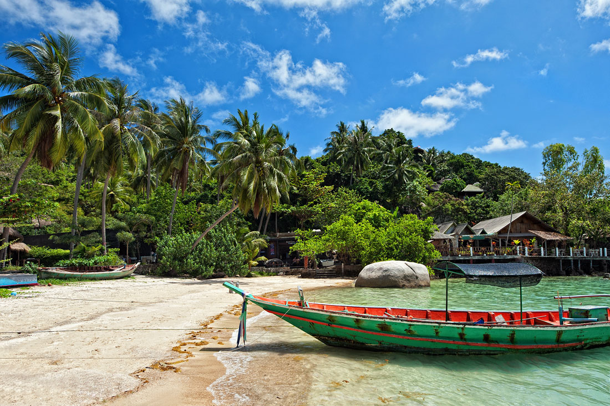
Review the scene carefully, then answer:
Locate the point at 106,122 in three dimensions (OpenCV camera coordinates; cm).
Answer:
(-1424, -579, 2556)

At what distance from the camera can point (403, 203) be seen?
47250mm

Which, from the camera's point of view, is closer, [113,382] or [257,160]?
[113,382]

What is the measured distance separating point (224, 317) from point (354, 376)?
21.5ft

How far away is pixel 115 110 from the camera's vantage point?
85.5 feet

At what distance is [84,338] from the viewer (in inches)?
337

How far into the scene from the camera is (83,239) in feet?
81.7

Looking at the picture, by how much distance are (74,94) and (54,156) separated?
406 centimetres

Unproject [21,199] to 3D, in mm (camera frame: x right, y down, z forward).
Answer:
(-14095, -179, 17688)

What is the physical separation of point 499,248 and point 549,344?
1104 inches

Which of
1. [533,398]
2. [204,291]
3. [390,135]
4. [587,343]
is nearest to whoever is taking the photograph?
[533,398]

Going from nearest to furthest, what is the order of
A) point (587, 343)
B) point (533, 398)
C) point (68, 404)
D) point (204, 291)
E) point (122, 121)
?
point (68, 404) < point (533, 398) < point (587, 343) < point (204, 291) < point (122, 121)

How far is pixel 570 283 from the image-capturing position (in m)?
27.8

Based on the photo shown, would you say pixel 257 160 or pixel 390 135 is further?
pixel 390 135

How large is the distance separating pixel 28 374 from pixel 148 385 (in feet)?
7.12

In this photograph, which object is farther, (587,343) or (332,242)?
(332,242)

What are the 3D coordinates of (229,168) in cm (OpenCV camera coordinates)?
(-578, -267, 2738)

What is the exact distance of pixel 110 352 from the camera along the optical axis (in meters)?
7.60

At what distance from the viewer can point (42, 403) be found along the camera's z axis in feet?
16.7

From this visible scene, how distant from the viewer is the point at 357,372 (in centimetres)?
727

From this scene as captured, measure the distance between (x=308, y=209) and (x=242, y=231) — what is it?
8902 mm

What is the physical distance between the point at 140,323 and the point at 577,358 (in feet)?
38.4

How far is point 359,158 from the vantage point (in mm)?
52844
